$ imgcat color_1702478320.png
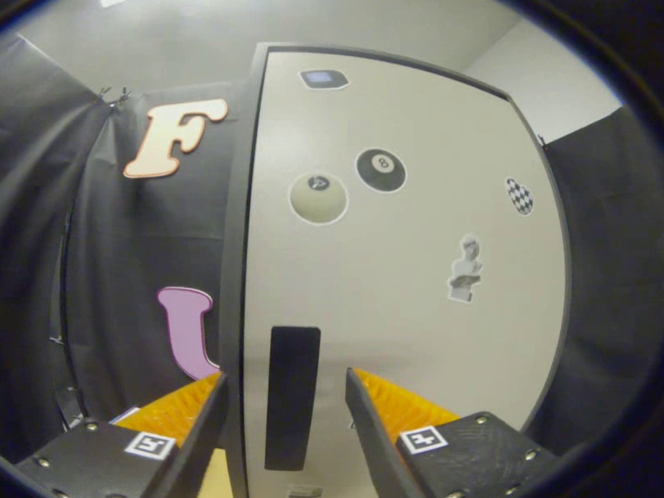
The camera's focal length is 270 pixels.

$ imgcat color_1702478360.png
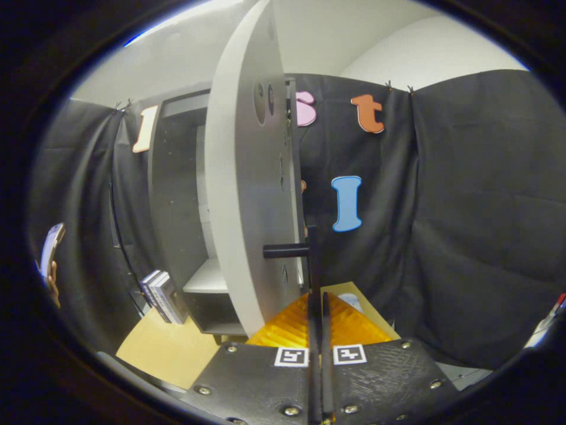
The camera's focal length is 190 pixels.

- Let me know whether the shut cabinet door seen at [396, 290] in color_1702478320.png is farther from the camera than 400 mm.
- No
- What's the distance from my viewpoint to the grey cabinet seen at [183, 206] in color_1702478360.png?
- I'd estimate 568 mm.
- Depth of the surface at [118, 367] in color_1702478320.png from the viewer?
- Approximately 480 mm.
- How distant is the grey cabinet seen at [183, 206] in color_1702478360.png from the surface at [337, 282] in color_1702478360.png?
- They're about 904 mm apart.
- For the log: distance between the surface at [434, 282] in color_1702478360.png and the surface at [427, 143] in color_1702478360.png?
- approx 847 mm
